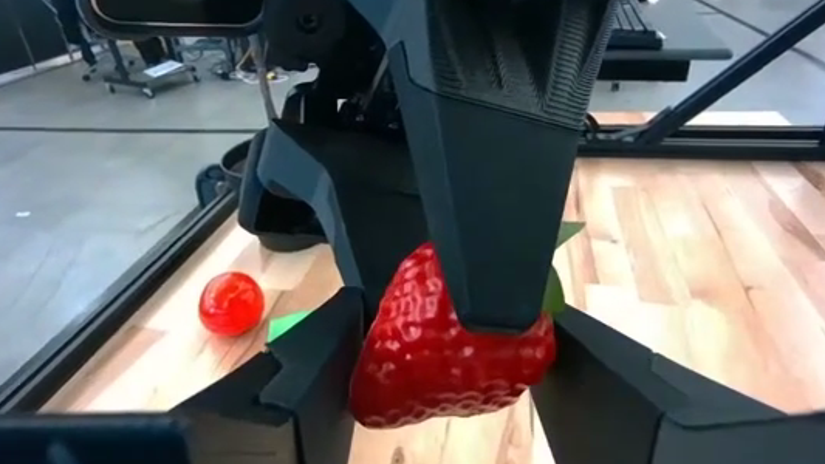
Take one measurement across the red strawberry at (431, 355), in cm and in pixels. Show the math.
Real size ≈ 2.7 cm
Endpoints: (373, 321), (512, 403)
Apparent size = √((512 − 373)² + (403 − 321)²) = 161 px
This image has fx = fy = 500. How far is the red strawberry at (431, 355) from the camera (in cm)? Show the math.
Depth = focal length × real size ÷ apparent size = 500 × 2.7 ÷ 161 = 8.4 cm
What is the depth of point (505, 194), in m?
0.076
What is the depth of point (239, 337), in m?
0.426
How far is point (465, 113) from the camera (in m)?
0.077
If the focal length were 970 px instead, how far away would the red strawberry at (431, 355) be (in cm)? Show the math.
Depth = focal length × real size ÷ apparent size = 970 × 2.7 ÷ 161 = 16.3 cm
